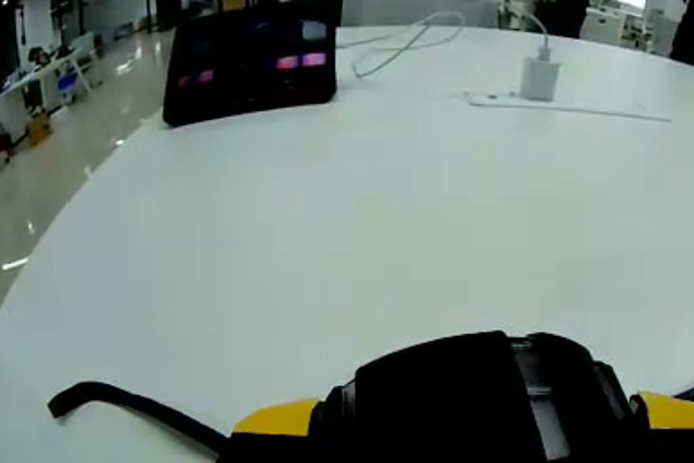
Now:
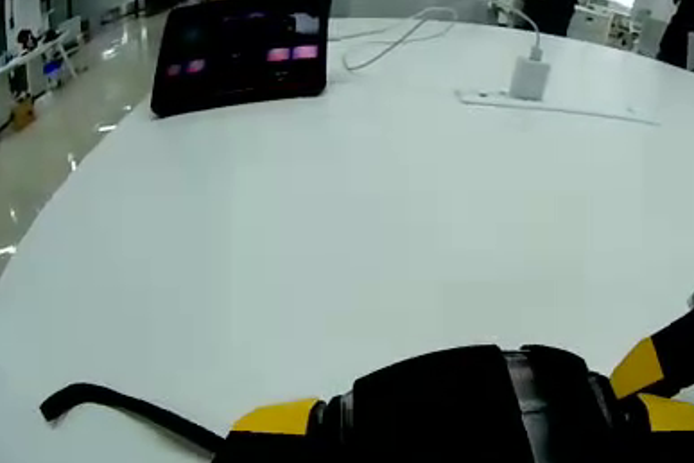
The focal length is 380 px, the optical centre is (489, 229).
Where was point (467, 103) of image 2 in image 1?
[476, 105]
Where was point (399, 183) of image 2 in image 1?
[407, 184]
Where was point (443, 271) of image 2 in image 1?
[451, 270]
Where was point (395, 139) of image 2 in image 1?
[404, 141]
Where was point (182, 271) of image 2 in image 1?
[191, 274]
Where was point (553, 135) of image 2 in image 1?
[563, 134]
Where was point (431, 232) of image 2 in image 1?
[439, 231]
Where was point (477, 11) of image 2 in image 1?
[486, 16]
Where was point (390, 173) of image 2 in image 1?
[398, 174]
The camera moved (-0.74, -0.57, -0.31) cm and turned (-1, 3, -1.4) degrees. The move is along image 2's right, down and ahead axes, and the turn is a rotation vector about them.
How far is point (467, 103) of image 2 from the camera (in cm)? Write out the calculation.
Match in image 1: (476, 105)
Lens distortion: small
Corrected for the turn = (476, 105) rotated by (1, -3, 1.4) degrees = (459, 97)
Disparity in x = 459 - 467 = -8 px, too small to triangulate
Depth by eye ≈ 44.1 cm
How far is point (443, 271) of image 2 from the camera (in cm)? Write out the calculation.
Match in image 1: (451, 270)
Lens distortion: small
Corrected for the turn = (451, 270) rotated by (1, -3, 1.4) degrees = (430, 262)
Disparity in x = 430 - 443 = -13 px
Pixels from centre = 430 - 489 = -59 px
Depth = (focal length · move right - pixels from centre · move ahead) / disparity = (380 · (-0.74) - (-59) · (-0.31)) / (-13) = (-281.2 - 18.29) / (-13) = -299.49 / (-13) = 23.0 cm
